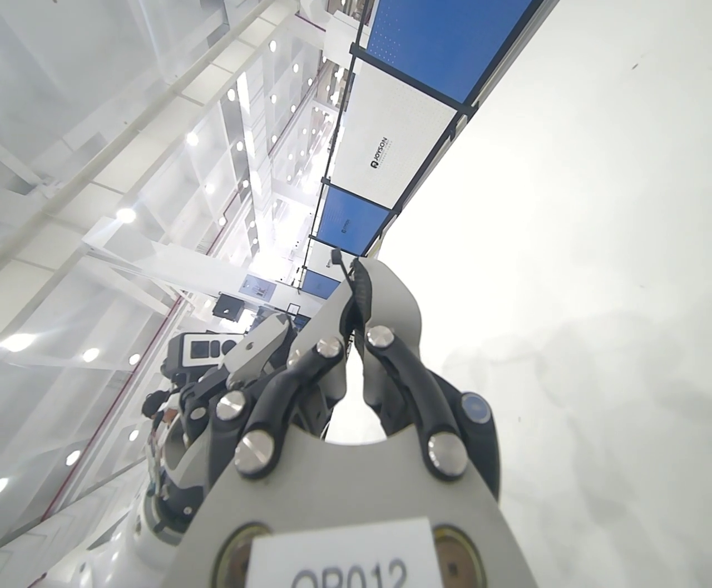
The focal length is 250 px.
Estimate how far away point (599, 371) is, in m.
0.12
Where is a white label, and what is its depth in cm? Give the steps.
Position in the image: (381, 554)
Endpoints: (251, 552), (435, 552)
Size in pixels = 435 - 251 = 184 px
Physical size ~ 3.4 cm
Depth = focal length * physical size / size in pixels = 250 * 3.4 / 184 = 4.6 cm
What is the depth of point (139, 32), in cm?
306.9
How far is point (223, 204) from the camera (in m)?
4.96
